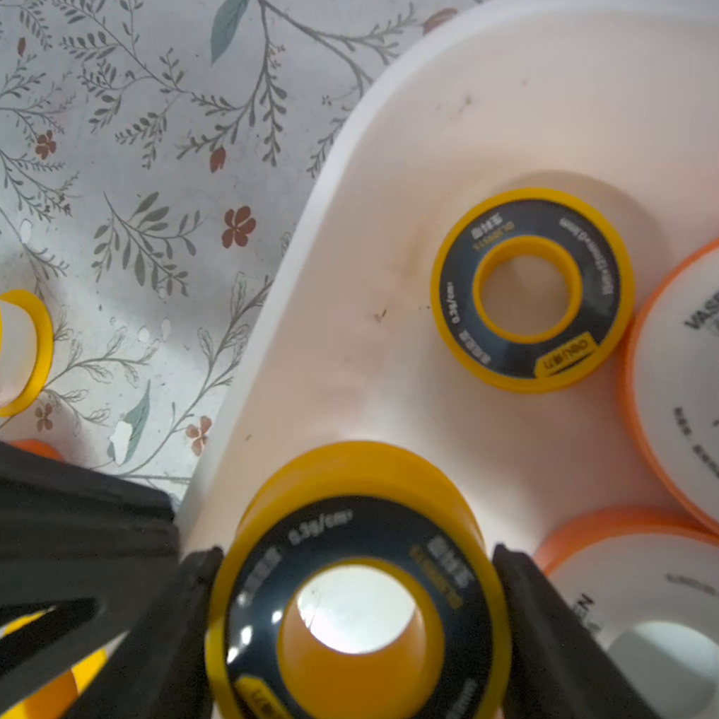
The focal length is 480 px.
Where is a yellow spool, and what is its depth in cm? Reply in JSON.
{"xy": [344, 507], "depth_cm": 7.8}
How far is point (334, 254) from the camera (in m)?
0.114
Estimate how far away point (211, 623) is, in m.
0.076
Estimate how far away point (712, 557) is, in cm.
10.5
